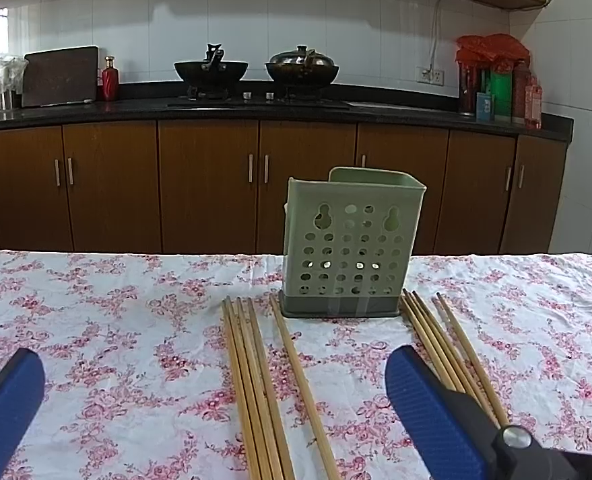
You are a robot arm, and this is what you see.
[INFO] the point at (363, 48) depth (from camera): 1.93 m
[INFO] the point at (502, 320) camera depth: 0.43 m
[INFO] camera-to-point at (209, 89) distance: 1.59 m
